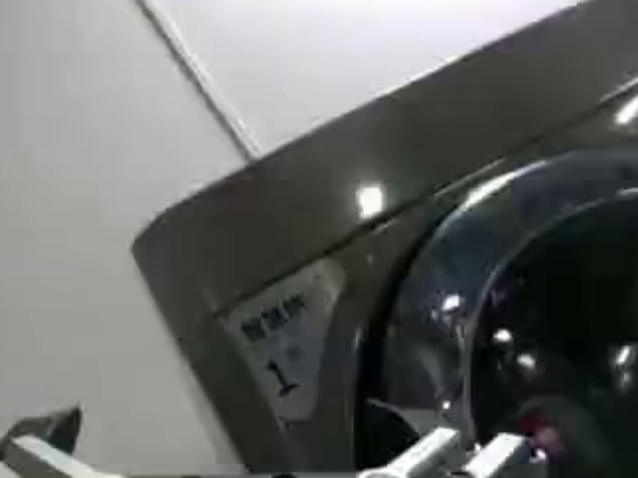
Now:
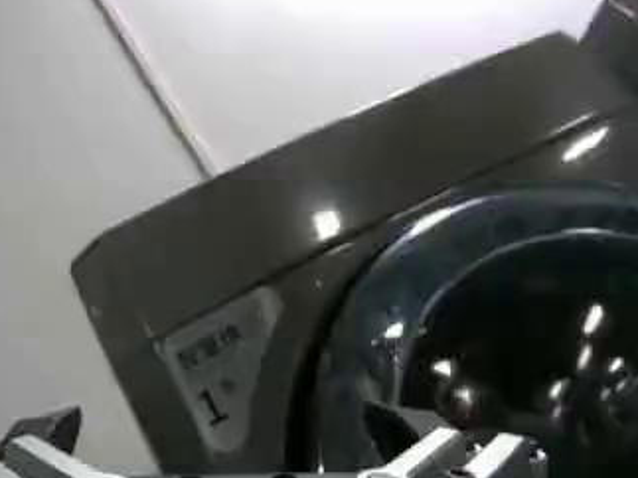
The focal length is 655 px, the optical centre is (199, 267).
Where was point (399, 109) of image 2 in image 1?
[454, 75]
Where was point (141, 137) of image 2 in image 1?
[182, 122]
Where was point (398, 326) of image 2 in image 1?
[458, 296]
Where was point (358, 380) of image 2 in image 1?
[423, 349]
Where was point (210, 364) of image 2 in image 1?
[275, 335]
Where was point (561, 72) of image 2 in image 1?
[623, 29]
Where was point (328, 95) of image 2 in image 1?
[369, 71]
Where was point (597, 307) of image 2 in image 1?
out of view
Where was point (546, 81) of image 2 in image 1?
[605, 40]
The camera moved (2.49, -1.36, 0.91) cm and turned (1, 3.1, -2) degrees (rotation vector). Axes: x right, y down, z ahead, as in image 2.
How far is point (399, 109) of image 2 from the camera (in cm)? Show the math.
Same point in image 1: (454, 75)
Lens distortion: small
Corrected for the turn = (454, 75) rotated by (-1, -3.1, 2) degrees = (419, 99)
Shift in x = 419 - 399 = 20 px
Pixels from centre = 419 - 199 = 220 px
Depth = (focal length * move right - pixels from centre * move ahead) / shift = (655 * 2.49 - 220 * 0.91) / 20 = (1630.95 - 200.2) / 20 = 1430.75 / 20 = 71.5 cm
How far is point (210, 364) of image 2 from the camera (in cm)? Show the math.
Same point in image 1: (275, 335)
Lens distortion: small
Corrected for the turn = (275, 335) rotated by (-1, -3.1, 2) degrees = (237, 348)
Shift in x = 237 - 210 = 27 px
Pixels from centre = 237 - 199 = 38 px
Depth = (focal length * move right - pixels from centre * move ahead) / shift = (655 * 2.49 - 38 * 0.91) / 27 = (1630.95 - 34.58) / 27 = 1596.37 / 27 = 59.1 cm
